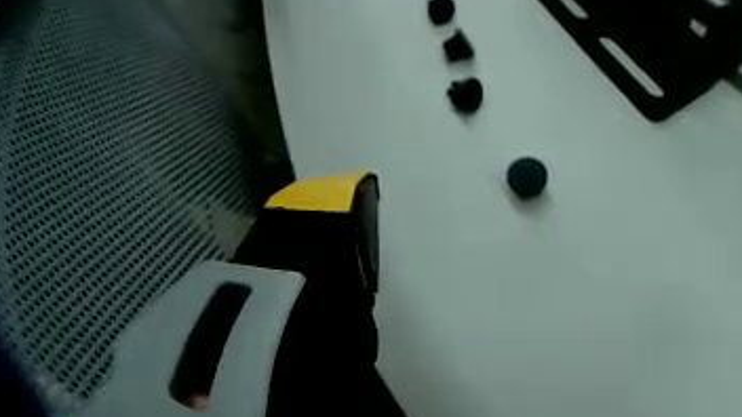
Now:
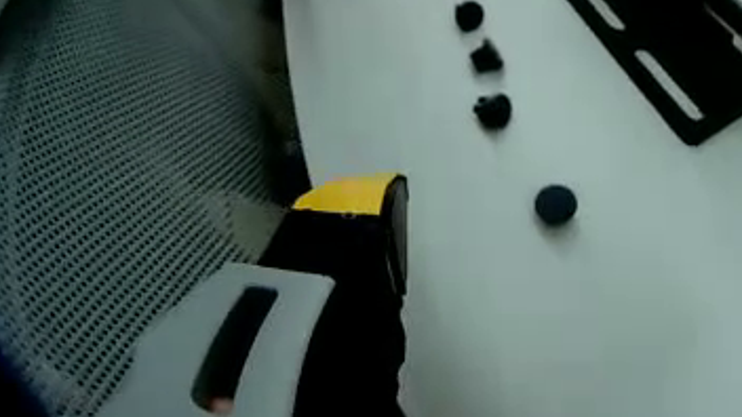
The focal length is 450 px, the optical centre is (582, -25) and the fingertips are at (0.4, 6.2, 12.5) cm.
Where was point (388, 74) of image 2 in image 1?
[365, 64]
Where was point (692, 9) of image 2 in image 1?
out of view
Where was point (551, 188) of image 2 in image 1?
[522, 161]
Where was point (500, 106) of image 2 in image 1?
[472, 89]
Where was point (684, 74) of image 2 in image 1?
[645, 57]
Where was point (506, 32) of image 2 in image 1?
[476, 23]
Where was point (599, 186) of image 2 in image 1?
[568, 161]
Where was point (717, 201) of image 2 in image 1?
[683, 172]
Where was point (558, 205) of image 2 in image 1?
[529, 176]
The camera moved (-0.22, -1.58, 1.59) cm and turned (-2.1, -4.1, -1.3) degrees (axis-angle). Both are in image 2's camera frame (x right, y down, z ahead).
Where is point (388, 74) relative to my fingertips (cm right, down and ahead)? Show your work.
Match in image 1: (365, 64)
Lens distortion: large, but it has little effect on this depth
Corrected for the turn = (365, 64) rotated by (2.1, 4.1, 1.3) degrees = (403, 40)
Disparity in y = 40 - 74 = -34 px
Pixels from centre = 40 - (-25) = 65 px
Depth = (focal length · move down - pixels from centre · move ahead) / disparity = (450 · (-1.58) - 65 · 1.59) / (-34) = (-711 - 103.35) / (-34) = -814.35 / (-34) = 24.0 cm
Right of the camera ≈ -11.2 cm
Down from the camera ≈ 5.7 cm
From the fingertips = (right, down, depth) - fingertips = (-11.2, 5.7, 24.0) - (0.4, 6.2, 12.5) = (-11.6, -0.5, 11.5) cm
Between the fingers? no
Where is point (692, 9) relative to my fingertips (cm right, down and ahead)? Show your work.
Match in image 1: out of view, so can't triangulate
Depth by eye ≈ 26.4 cm
Right of the camera = (x - centre x) · depth / focal length = (692 - 582) · 26.4 / 450 = 6.5 cm
Down from the camera = (y - centre y) · depth / focal length = (9 - (-25)) · 26.4 / 450 = 2.0 cm
From the fingertips = (right, down, depth) - fingertips = (6.5, 2.0, 26.4) - (0.4, 6.2, 12.5) = (6.1, -4.2, 13.9) cm
Between the fingers? no
